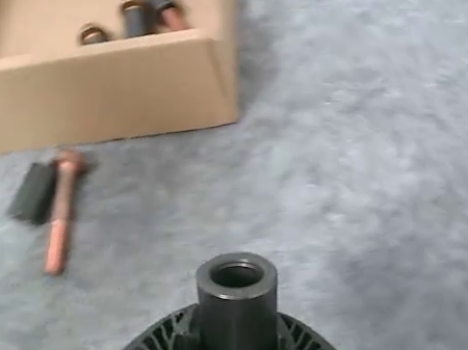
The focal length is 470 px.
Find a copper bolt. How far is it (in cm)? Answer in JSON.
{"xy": [70, 161], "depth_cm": 27.2}
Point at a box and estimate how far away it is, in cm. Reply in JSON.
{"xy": [11, 83], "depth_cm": 24.3}
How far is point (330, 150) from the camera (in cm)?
26.5
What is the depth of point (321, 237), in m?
0.245
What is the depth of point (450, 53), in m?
0.279
